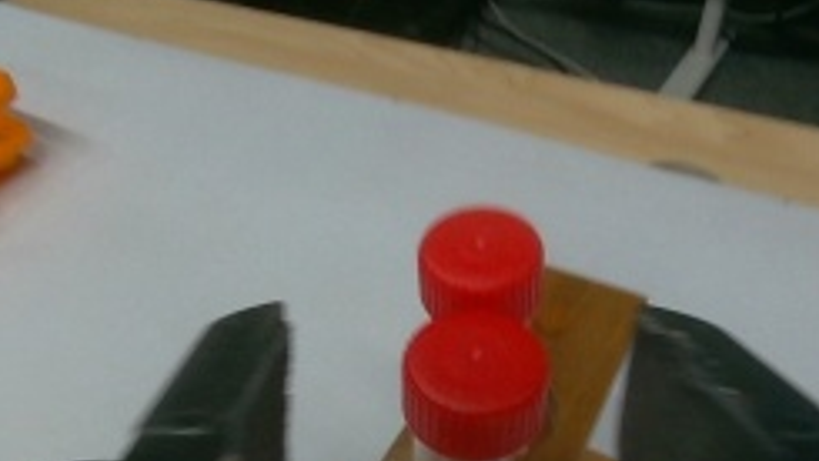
(1) The red cap seen at [476, 355]: how wide? (in cm)
Solution: About 2 cm across.
(2) Give me the range from the camera to the red cap seen at [476, 355]. (in cm)
Solution: Looks like 10 cm.
